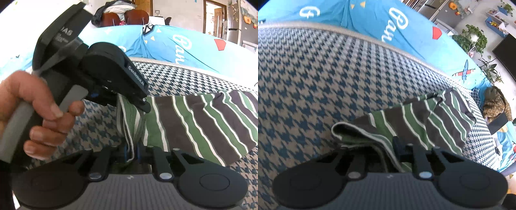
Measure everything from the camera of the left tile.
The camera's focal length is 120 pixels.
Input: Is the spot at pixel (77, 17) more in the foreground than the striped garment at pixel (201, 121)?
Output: yes
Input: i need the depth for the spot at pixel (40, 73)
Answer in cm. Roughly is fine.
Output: 9
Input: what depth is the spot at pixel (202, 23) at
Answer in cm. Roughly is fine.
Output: 248
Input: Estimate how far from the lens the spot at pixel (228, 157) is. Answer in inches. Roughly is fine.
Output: 6
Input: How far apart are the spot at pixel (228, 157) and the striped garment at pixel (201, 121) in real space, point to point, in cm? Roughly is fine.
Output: 9
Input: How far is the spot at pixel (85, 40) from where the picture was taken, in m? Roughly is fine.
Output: 0.58
